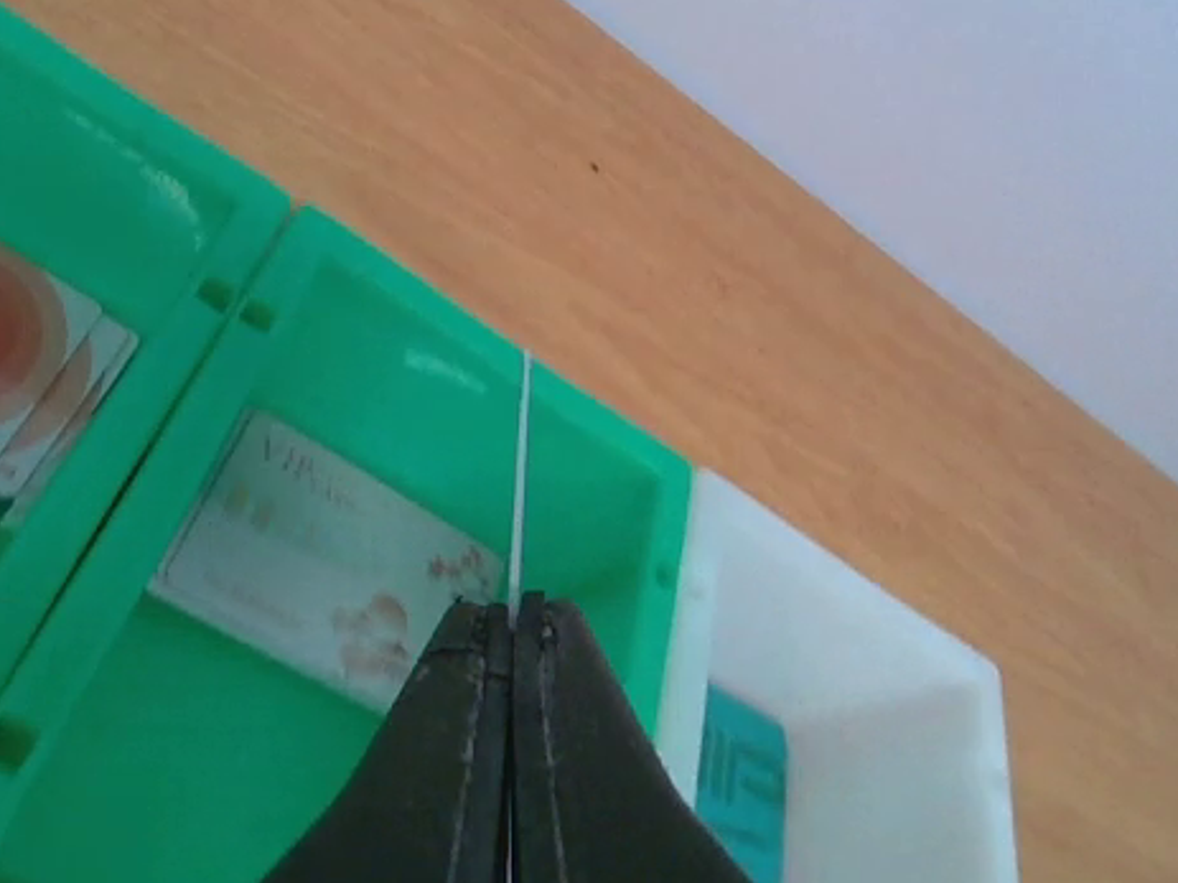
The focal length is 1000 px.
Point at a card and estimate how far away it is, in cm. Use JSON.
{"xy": [301, 558], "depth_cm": 25.6}
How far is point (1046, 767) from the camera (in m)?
0.41
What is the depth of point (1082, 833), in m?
0.40
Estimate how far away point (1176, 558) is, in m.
0.57
